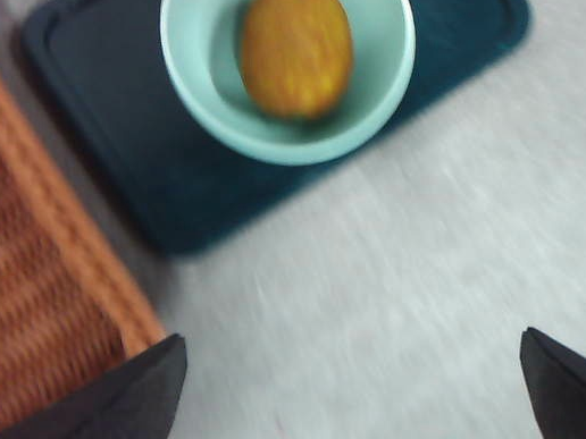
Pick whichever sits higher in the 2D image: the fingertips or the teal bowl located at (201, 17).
The teal bowl located at (201, 17) is higher in the 2D image.
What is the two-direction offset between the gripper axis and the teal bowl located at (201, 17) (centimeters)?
The alignment correction needed for the teal bowl located at (201, 17) in the gripper frame is 8.1 cm to the left and 7.6 cm up.
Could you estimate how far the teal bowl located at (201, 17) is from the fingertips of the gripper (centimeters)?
It's 21.4 cm.
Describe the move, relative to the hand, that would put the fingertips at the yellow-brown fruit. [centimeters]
The move is 3.1 cm to the left, 6.1 cm up and 17.2 cm forward.
